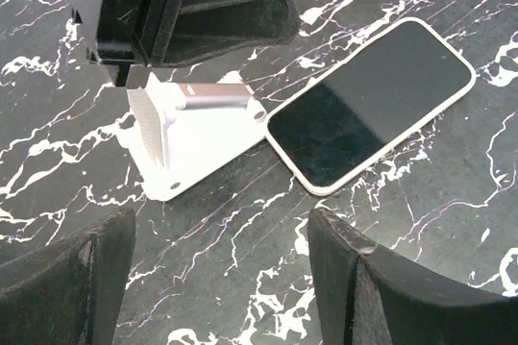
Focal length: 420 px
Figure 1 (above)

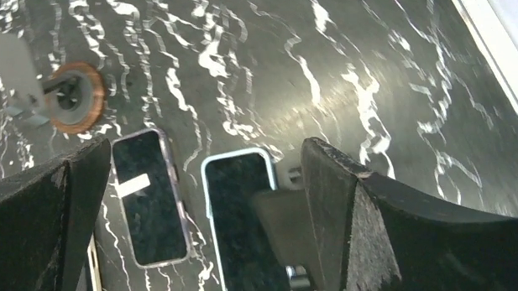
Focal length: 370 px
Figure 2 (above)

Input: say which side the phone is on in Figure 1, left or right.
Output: right
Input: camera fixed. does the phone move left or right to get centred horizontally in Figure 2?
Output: right
